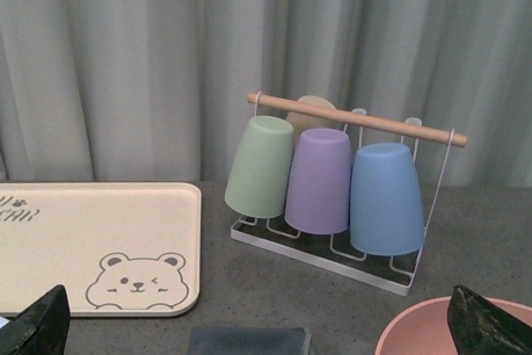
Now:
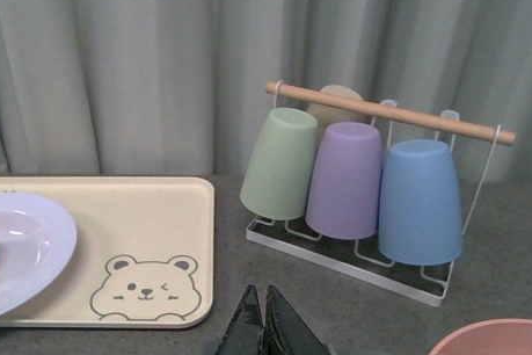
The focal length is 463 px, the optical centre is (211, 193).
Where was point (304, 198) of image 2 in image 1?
[283, 198]
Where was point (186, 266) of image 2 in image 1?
[174, 262]
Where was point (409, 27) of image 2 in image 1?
[379, 43]
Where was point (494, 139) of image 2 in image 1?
[449, 142]
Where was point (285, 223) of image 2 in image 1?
[267, 222]
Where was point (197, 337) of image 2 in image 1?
[185, 324]
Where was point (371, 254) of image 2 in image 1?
[346, 250]
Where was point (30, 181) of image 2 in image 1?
[27, 187]
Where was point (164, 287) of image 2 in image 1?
[154, 280]
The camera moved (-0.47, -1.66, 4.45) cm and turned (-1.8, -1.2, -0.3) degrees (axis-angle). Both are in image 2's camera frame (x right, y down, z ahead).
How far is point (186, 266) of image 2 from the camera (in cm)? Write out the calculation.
In image 1: (174, 262)
Lens distortion: small
Corrected for the turn = (174, 262) rotated by (1.8, 1.2, 0.3) degrees = (184, 247)
Shift in y = 247 - 266 = -19 px
Pixels from centre = 247 - 193 = 54 px
Depth = (focal length * move down - pixels from centre * move ahead) / shift = (463 * (-1.66) - 54 * 4.45) / (-19) = (-768.58 - 240.3) / (-19) = -1008.88 / (-19) = 53.1 cm
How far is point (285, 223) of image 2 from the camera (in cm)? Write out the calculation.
In image 1: (267, 222)
Lens distortion: small
Corrected for the turn = (267, 222) rotated by (1.8, 1.2, 0.3) degrees = (277, 208)
Shift in y = 208 - 223 = -15 px
Pixels from centre = 208 - 193 = 15 px
Depth = (focal length * move down - pixels from centre * move ahead) / shift = (463 * (-1.66) - 15 * 4.45) / (-15) = (-768.58 - 66.75) / (-15) = -835.33 / (-15) = 55.7 cm
